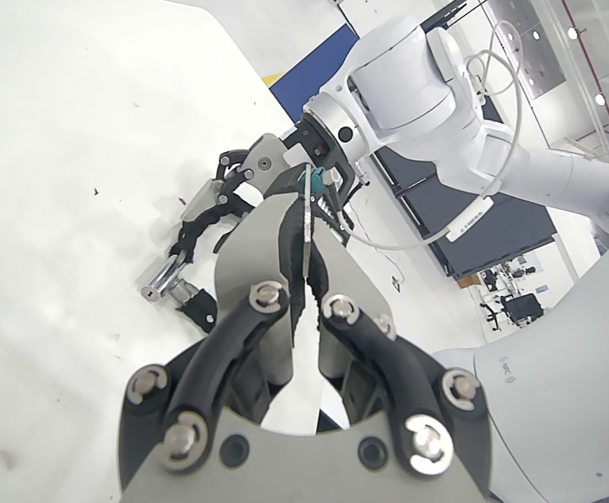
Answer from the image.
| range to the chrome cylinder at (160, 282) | 28.9 centimetres |
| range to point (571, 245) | 499.3 centimetres |
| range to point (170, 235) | 33.7 centimetres |
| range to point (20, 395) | 19.0 centimetres |
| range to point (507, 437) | 38.7 centimetres |
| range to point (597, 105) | 506.4 centimetres |
